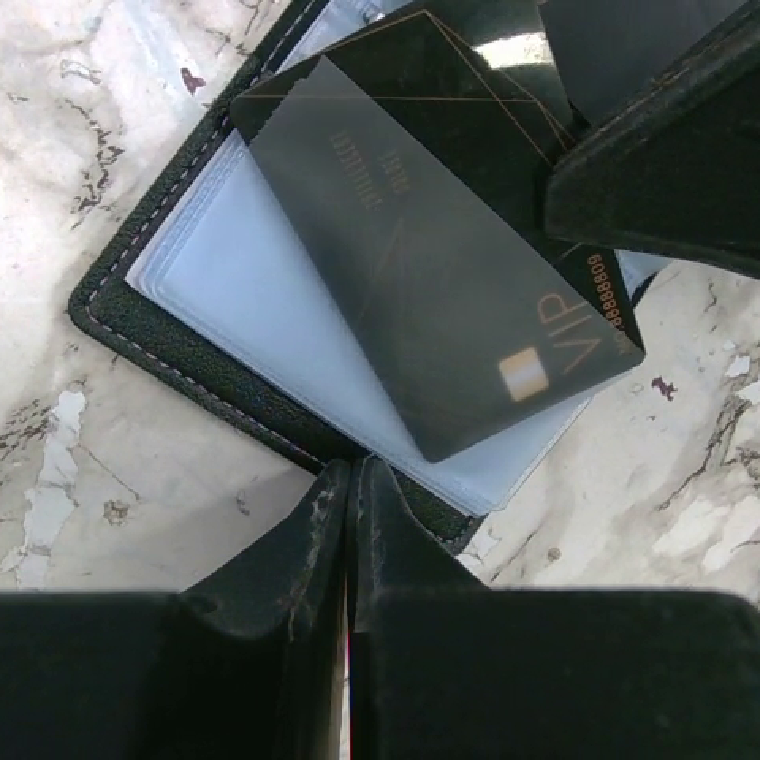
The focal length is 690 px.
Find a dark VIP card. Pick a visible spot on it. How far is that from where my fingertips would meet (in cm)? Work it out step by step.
Where the fingertips would meet: pixel (357, 475), depth ≈ 14.9 cm
Dark VIP card: pixel (406, 143), depth ≈ 13.0 cm
Forward = object depth - fingertip depth = 13.0 - 14.9 = -1.9 cm
Right of the fingertips ≈ 1.0 cm
Down from the fingertips ≈ -6.5 cm
Straight-line distance = √(forward² + right² + down²) = √((-1.9)² + 1.0² + (-6.5)²) = 6.8 cm
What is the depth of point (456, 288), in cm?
14.0
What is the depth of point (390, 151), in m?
0.130
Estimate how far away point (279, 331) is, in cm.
13.7
